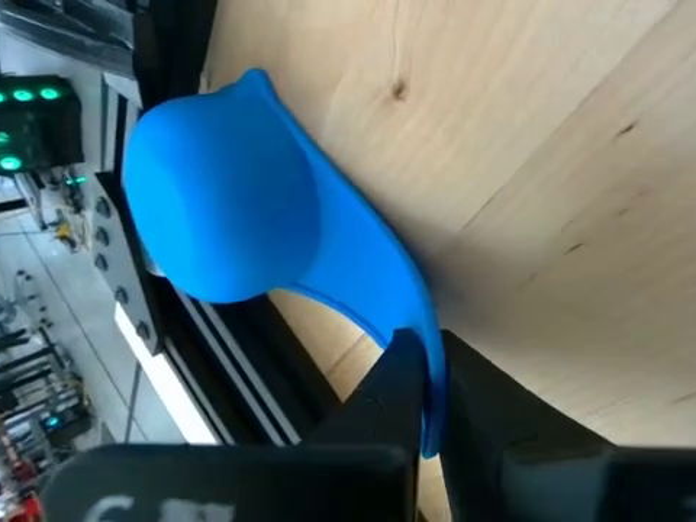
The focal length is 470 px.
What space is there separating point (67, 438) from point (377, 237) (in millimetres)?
5778

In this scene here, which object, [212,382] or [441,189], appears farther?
[212,382]

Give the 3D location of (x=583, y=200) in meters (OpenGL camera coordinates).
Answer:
(0.042, 0.011, -0.081)

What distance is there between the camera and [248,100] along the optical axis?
132 mm

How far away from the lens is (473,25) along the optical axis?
8.6 centimetres

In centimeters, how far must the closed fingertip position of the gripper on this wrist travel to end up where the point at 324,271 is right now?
4.1

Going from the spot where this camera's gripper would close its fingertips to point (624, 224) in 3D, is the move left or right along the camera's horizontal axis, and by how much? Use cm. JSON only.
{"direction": "right", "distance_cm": 3.0}

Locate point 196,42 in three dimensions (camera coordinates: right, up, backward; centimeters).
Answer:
(-4.6, 6.7, -14.7)

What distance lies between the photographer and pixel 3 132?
2712 mm

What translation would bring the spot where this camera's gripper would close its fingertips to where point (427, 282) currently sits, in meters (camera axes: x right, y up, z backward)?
(0.002, 0.015, -0.008)

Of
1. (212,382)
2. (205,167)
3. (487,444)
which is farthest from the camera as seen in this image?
(212,382)

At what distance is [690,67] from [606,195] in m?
0.022

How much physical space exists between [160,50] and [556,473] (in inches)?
5.85

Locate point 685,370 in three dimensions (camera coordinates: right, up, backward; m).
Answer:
(0.060, -0.019, -0.078)

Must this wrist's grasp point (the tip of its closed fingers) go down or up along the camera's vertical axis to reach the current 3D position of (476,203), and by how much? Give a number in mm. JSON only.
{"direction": "up", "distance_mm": 32}

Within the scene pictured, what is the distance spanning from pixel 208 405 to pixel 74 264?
396.5 cm

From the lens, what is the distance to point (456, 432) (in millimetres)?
78

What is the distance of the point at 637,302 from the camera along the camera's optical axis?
3.17 inches

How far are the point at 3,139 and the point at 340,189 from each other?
10.849ft

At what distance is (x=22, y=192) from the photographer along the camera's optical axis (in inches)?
138.24

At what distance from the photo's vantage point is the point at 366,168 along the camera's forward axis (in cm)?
11.8

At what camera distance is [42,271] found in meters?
4.524

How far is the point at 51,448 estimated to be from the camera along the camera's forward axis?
470.1cm

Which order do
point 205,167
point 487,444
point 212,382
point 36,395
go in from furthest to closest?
point 36,395 → point 212,382 → point 205,167 → point 487,444

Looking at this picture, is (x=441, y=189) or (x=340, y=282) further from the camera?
(x=340, y=282)

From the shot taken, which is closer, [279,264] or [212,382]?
[279,264]

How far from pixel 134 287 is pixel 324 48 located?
14.2 centimetres
